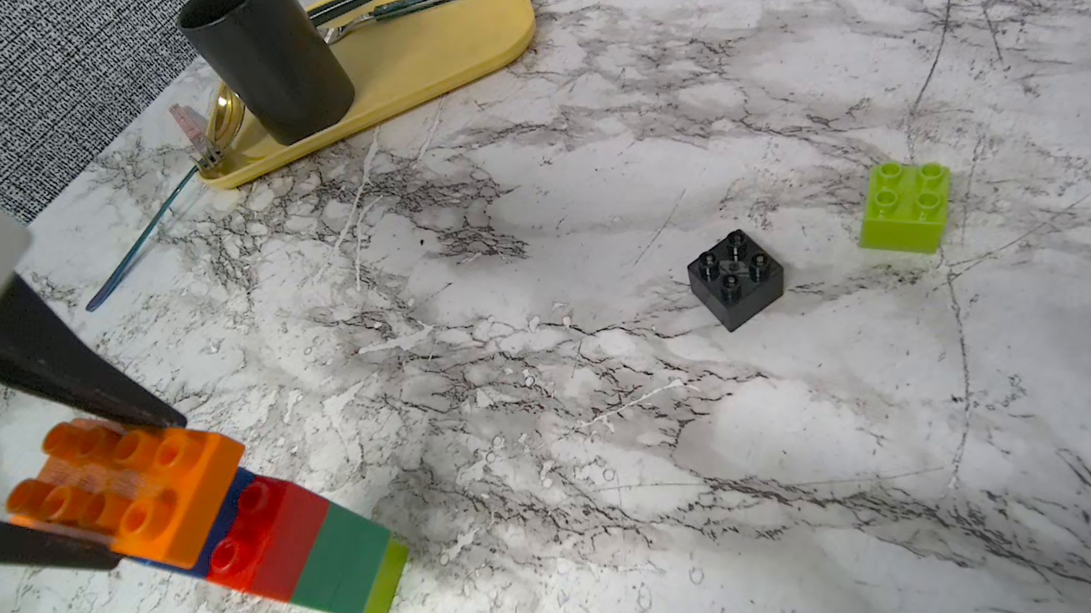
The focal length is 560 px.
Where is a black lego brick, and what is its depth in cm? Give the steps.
Location: (736, 276)
Edges: (712, 246), (761, 309)
Size in pixels = sqrt((761 - 712)^2 + (309 - 246)^2) = 80 px
Real size ≈ 3.6 cm
Distance from the camera = focal length * real size / size in pixels = 560 * 3.6 / 80 = 25.2 cm
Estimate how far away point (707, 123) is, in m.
0.339
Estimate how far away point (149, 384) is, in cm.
37.8
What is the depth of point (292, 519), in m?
0.182
